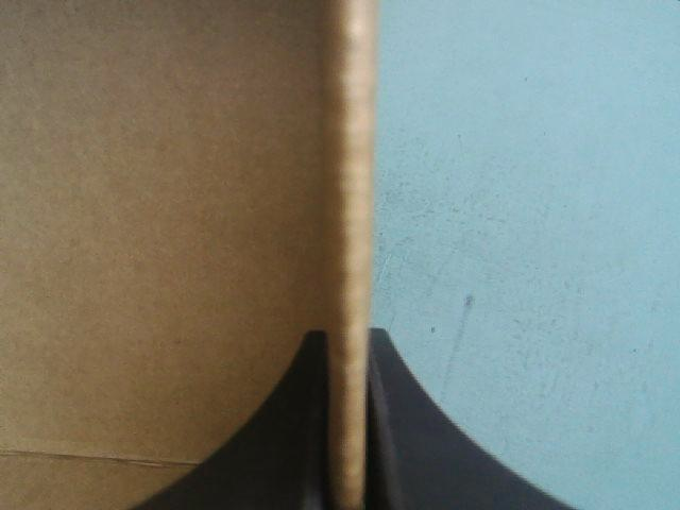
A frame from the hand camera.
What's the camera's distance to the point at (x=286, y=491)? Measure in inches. Roughly 2.4 in.
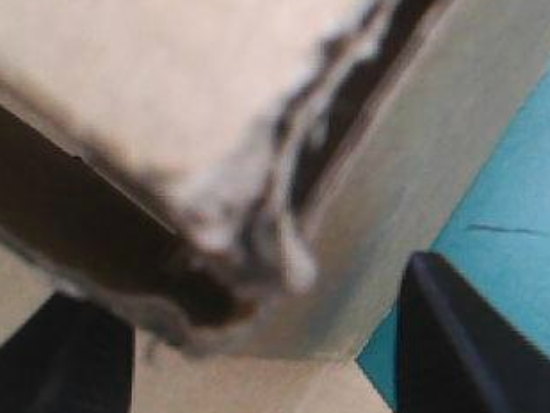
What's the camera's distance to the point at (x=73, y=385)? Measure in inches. Roughly 3.6 in.
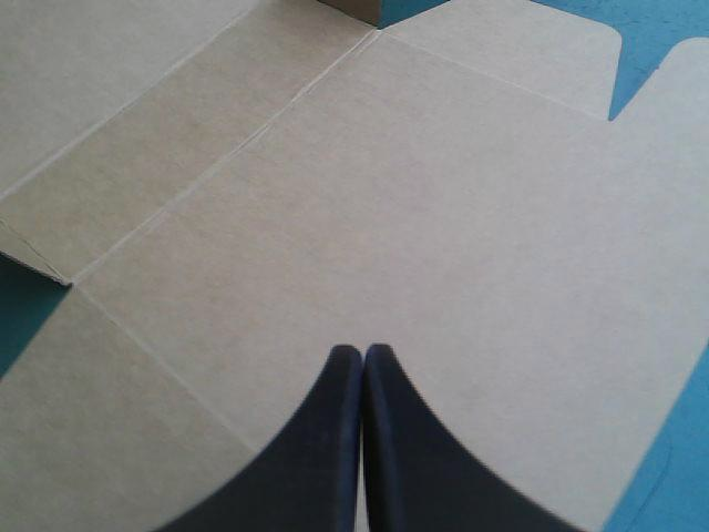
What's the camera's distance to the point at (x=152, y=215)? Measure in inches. Roughly 12.8 in.
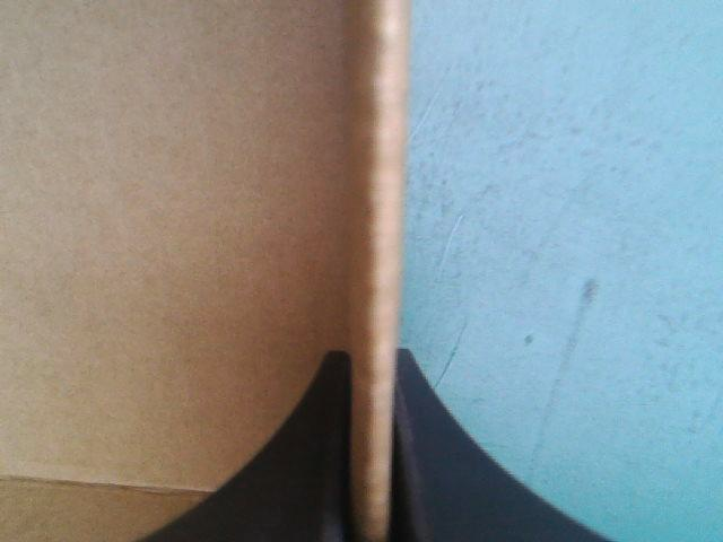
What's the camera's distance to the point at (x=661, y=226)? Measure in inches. Roughly 10.6 in.
